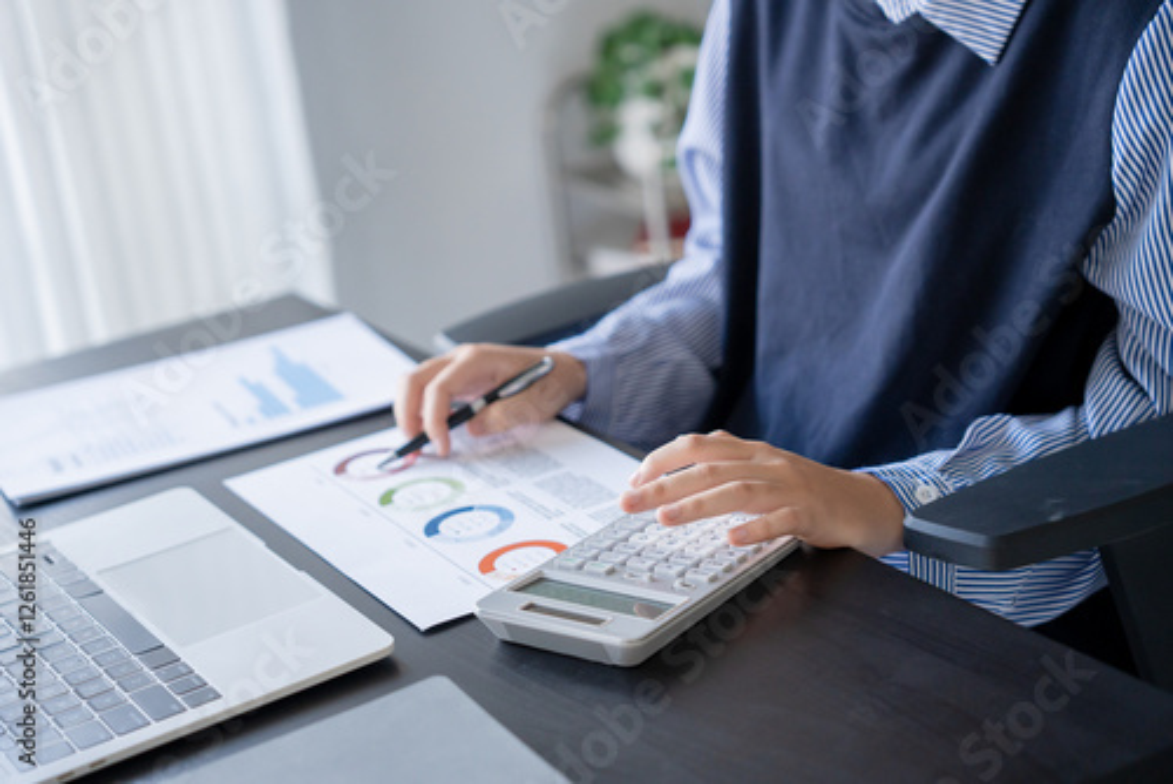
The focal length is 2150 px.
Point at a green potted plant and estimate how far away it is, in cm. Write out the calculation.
Position in the image: (646, 111)
Opposite edges: (641, 12), (658, 259)
Span in pixels = √((658 - 641)² + (259 - 12)²) = 248 px
Physical span ≈ 31.2 cm
Distance = focal length × physical span / span in pixels = 2150 × 31.2 / 248 = 270.5 cm
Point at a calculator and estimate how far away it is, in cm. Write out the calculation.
Position in the image: (627, 588)
Opposite edges: (489, 627), (796, 541)
Span in pixels = √((796 - 489)² + (627 - 541)²) = 319 px
Physical span ≈ 17.6 cm
Distance = focal length × physical span / span in pixels = 2150 × 17.6 / 319 = 118.6 cm
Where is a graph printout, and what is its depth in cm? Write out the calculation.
Position in the image: (442, 512)
Opposite edges: (249, 503), (615, 498)
Span in pixels = √((615 - 249)² + (503 - 498)²) = 366 px
Physical span ≈ 22.6 cm
Distance = focal length × physical span / span in pixels = 2150 × 22.6 / 366 = 132.8 cm
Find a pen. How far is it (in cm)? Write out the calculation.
Position in the image: (477, 407)
Opposite edges: (378, 465), (552, 360)
Span in pixels = √((552 - 378)² + (465 - 360)²) = 203 px
Physical span ≈ 13.8 cm
Distance = focal length × physical span / span in pixels = 2150 × 13.8 / 203 = 146.2 cm
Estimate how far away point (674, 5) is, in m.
2.925
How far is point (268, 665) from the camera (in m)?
1.169
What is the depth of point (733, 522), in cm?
124.5
